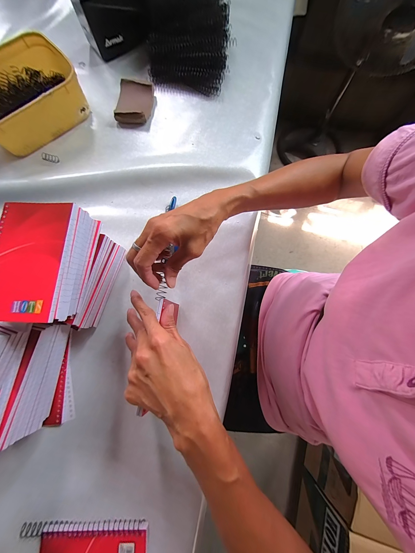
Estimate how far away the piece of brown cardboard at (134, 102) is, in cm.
41.3
